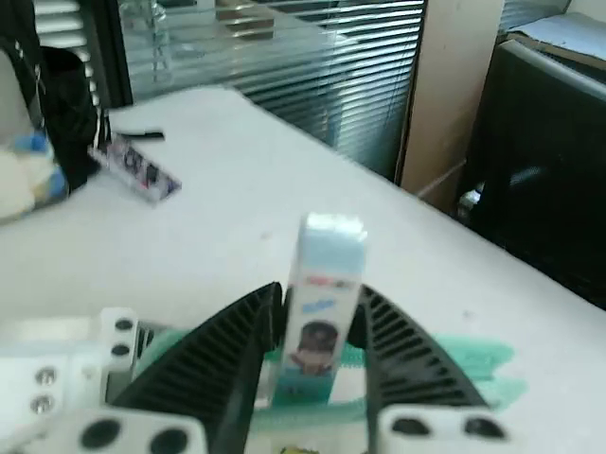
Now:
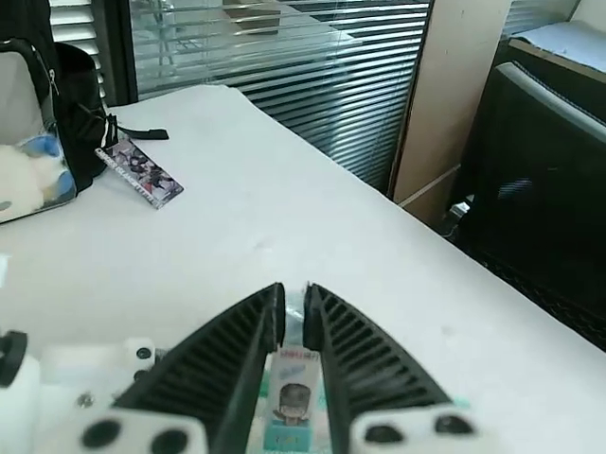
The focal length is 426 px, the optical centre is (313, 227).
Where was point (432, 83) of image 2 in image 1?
[432, 79]
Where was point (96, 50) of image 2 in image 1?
[86, 55]
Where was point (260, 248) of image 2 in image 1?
[264, 240]
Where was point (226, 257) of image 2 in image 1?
[228, 250]
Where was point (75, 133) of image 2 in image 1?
[65, 133]
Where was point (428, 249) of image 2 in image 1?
[441, 233]
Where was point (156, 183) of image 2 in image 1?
[153, 180]
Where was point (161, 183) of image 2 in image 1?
[158, 179]
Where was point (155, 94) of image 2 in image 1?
[151, 97]
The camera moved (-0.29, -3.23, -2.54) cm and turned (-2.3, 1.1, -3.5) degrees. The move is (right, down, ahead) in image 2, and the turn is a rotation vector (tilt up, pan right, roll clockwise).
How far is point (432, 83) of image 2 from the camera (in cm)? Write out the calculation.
Match in image 1: (432, 79)
Lens distortion: small
With the camera's turn undone = (432, 79) rotated by (2.3, -1.1, 3.5) degrees = (434, 68)
Shift in y = 68 - 83 = -15 px
Pixels from centre = 68 - 227 = -159 px
Depth = (focal length · move down - pixels from centre · move ahead) / shift = (426 · (-3.23) - (-159) · (-2.54)) / (-15) = (-1375.98 - 403.86) / (-15) = -1779.84 / (-15) = 118.7 cm
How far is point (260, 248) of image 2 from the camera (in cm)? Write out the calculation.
Match in image 1: (264, 240)
Lens distortion: small
With the camera's turn undone = (264, 240) rotated by (2.3, -1.1, 3.5) degrees = (256, 220)
Shift in y = 220 - 248 = -28 px
Pixels from centre = 220 - 227 = -7 px
Depth = (focal length · move down - pixels from centre · move ahead) / shift = (426 · (-3.23) - (-7) · (-2.54)) / (-28) = (-1375.98 - 17.78) / (-28) = -1393.76 / (-28) = 49.8 cm
